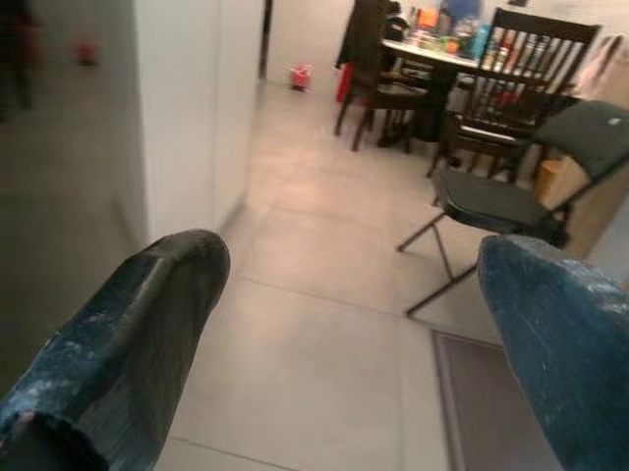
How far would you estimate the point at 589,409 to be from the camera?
66mm

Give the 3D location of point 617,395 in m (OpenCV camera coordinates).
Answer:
(0.048, 0.025, 0.062)

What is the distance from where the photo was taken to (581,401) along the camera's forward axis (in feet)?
0.22

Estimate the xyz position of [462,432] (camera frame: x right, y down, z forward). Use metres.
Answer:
(0.364, 0.484, 0.957)

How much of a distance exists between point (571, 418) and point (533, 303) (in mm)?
21

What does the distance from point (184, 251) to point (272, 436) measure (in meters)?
0.90

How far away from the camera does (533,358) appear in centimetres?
7.8

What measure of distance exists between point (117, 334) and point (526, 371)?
0.256 feet

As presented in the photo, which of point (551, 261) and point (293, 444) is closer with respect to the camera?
point (551, 261)

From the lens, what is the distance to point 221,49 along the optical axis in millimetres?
1034

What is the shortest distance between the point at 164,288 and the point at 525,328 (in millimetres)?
71

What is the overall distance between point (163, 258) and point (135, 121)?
2.200ft

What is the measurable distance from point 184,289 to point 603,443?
0.08 meters

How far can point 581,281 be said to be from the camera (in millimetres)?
69

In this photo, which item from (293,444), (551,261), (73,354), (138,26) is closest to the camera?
(73,354)

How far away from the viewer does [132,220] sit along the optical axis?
0.75 meters

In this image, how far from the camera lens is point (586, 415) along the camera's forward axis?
6.7 centimetres

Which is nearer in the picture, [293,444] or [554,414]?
[554,414]

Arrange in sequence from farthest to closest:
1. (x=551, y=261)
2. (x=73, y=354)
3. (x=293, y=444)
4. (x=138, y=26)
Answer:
1. (x=293, y=444)
2. (x=138, y=26)
3. (x=551, y=261)
4. (x=73, y=354)

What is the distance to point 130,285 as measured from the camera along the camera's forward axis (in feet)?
0.22

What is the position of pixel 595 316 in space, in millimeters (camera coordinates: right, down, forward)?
(46, 14, 64)

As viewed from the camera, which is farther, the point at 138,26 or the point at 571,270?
the point at 138,26

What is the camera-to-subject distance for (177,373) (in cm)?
7.6
